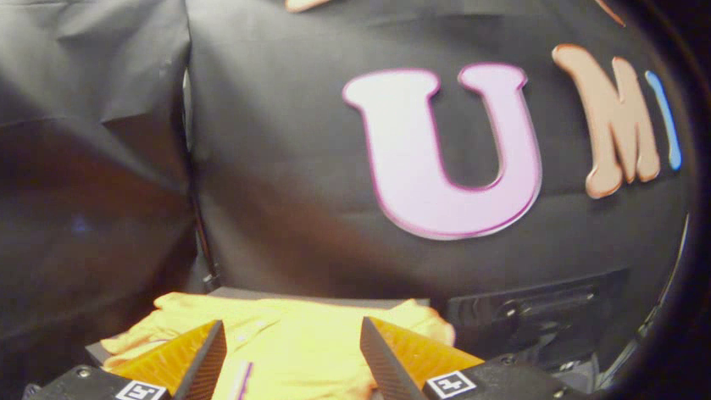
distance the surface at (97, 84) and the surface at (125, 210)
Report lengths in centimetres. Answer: 27.7 centimetres.
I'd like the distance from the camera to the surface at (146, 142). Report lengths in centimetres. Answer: 38.0 centimetres.
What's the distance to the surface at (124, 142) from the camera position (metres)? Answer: 0.341 metres.
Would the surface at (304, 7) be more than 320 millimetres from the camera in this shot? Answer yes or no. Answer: Yes.
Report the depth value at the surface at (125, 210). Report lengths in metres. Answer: 0.342 metres.
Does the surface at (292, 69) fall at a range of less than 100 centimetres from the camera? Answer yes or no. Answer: Yes.
